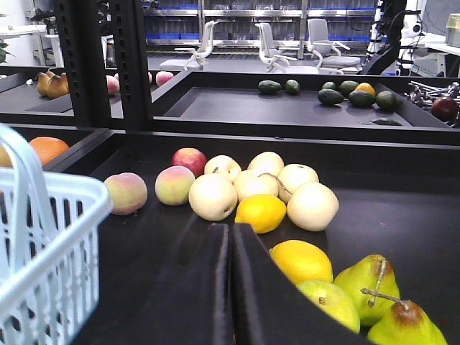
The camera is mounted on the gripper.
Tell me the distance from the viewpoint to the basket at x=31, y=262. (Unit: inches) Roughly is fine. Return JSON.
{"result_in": 11}
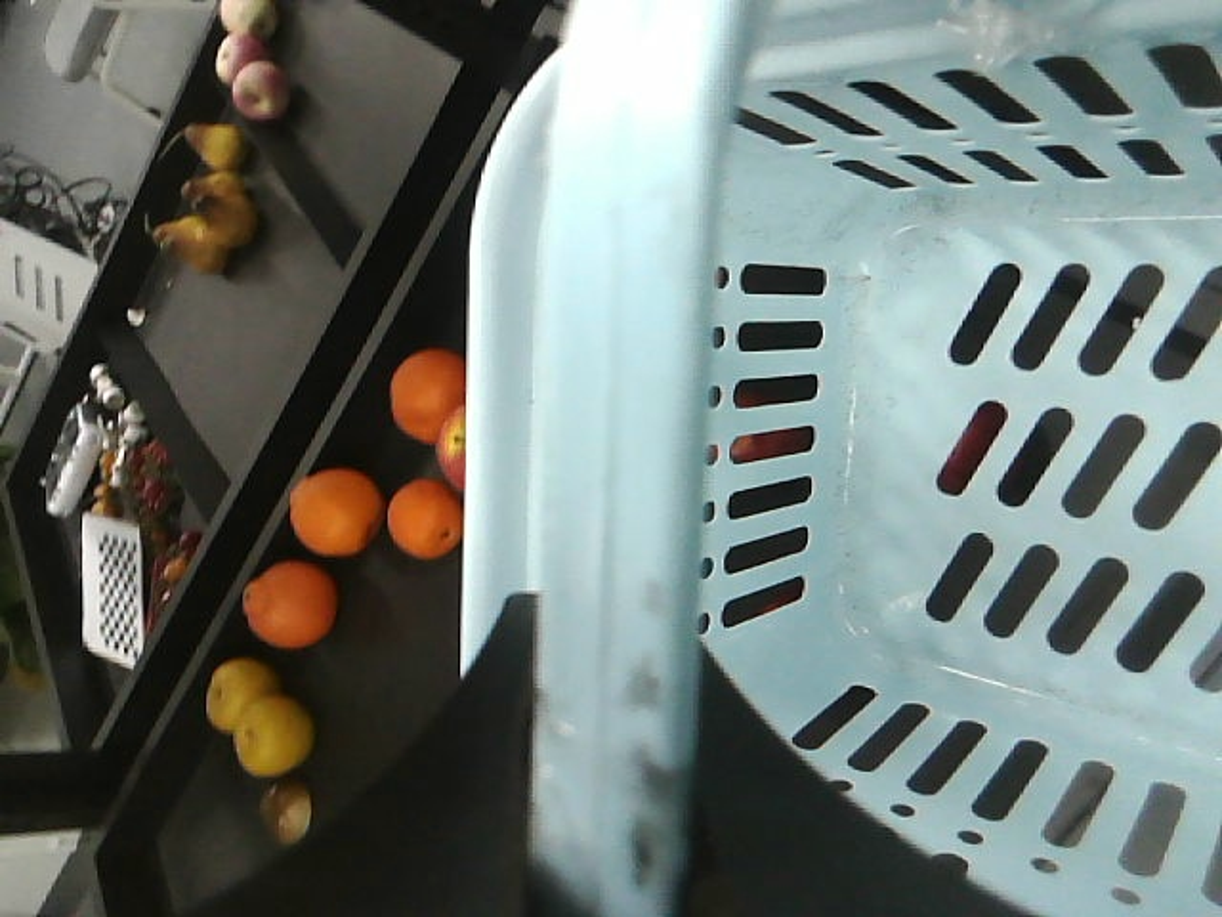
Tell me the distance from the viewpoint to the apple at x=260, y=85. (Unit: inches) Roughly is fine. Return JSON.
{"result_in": 53}
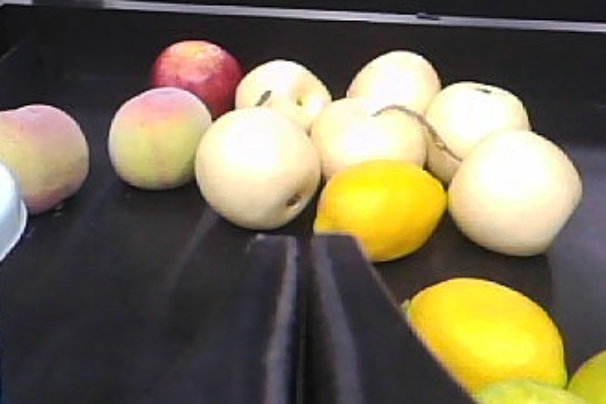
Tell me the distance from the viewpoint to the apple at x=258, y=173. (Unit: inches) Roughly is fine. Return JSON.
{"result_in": 24}
